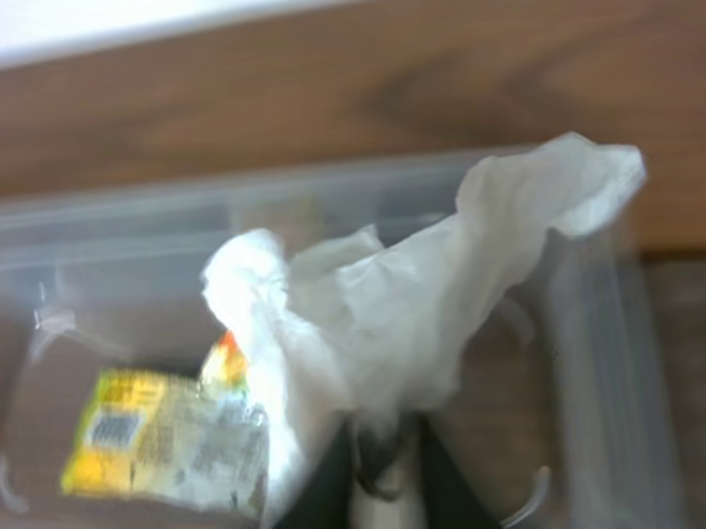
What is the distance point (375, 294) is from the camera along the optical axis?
0.118m

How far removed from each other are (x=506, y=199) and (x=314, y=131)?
205 mm

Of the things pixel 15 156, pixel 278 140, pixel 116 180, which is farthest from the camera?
pixel 15 156

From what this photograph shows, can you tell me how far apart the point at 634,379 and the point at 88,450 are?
0.250m

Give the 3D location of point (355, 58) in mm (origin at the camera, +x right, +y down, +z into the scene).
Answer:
(2, -136, 314)

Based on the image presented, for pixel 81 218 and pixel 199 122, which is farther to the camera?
pixel 199 122

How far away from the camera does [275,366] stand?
0.117 metres

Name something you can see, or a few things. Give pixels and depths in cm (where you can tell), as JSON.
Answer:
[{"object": "clear tub", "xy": [0, 250]}, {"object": "crumpled white napkin", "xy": [397, 310], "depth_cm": 11.8}, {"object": "green-yellow wrapper", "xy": [163, 432], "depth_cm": 22.3}]

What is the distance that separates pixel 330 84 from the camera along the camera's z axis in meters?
0.311

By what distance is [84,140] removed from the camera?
35.8 centimetres

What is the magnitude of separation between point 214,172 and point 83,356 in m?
0.133

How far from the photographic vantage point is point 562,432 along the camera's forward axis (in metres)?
0.199

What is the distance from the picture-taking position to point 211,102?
1.105ft

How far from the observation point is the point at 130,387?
0.238 m

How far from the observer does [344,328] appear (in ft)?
0.383

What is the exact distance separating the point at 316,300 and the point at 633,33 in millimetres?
266

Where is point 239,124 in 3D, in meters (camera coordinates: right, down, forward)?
(-0.075, -0.093, 0.321)

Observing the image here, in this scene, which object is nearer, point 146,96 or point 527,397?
point 527,397
